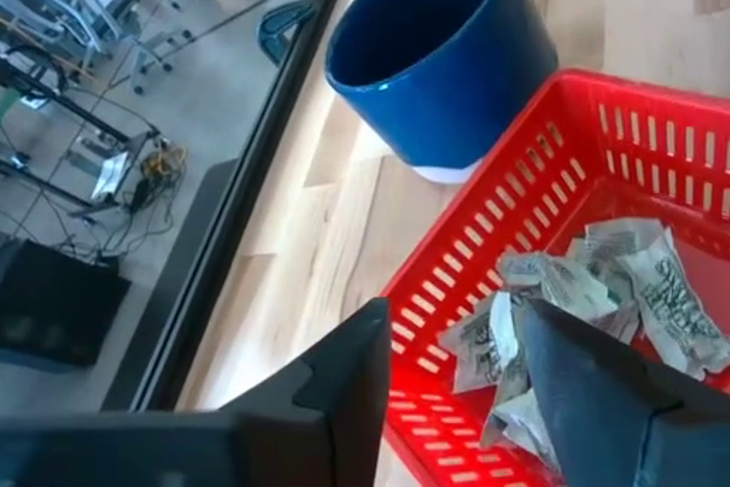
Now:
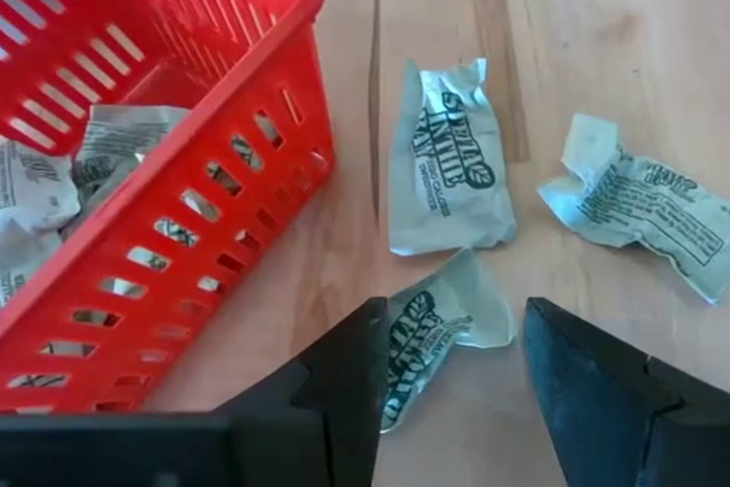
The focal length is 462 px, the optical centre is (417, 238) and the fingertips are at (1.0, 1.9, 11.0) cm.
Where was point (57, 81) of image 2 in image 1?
[541, 204]
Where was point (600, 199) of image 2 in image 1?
out of view
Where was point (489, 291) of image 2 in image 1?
out of view
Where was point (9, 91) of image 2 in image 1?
[520, 215]
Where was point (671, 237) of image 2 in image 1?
out of view
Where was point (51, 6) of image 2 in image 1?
[549, 154]
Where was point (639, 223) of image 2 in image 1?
out of view
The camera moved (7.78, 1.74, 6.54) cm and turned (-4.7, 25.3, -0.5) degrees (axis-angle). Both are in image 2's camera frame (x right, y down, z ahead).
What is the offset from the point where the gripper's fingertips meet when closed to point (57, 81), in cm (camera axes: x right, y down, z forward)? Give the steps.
Match in image 1: (541, 204)
Lens distortion: small
Corrected for the turn = (541, 204) rotated by (4.7, -25.3, 0.5) degrees = (334, 166)
Disparity in x = 334 - 57 = 277 px
Pixels from centre = 334 - 417 = -83 px
Depth = (focal length * move right - pixels from centre * move ahead) / disparity = (462 * 7.78 - (-83) * 6.54) / 277 = (3594.36 - (-542.82)) / 277 = 4137.18 / 277 = 14.9 cm
Right of the camera ≈ -11.8 cm
Down from the camera ≈ -5.1 cm
From the fingertips = (right, down, depth) - fingertips = (-11.8, -5.1, 14.9) - (1.0, 1.9, 11.0) = (-12.8, -7.0, 3.9) cm
Between the fingers? no
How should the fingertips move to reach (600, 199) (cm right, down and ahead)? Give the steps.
Match in image 1: out of view, so can't triangulate
Depth by eye ≈ 11.1 cm
Right of the camera = (x - centre x) * depth / focal length = (600 - 417) * 11.1 / 462 = 4.4 cm
Down from the camera = (y - centre y) * depth / focal length = (199 - 238) * 11.1 / 462 = -0.9 cm
From the fingertips = (right, down, depth) - fingertips = (4.4, -0.9, 11.1) - (1.0, 1.9, 11.0) = (3.4, -2.8, 0.1) cm
Between the fingers? no
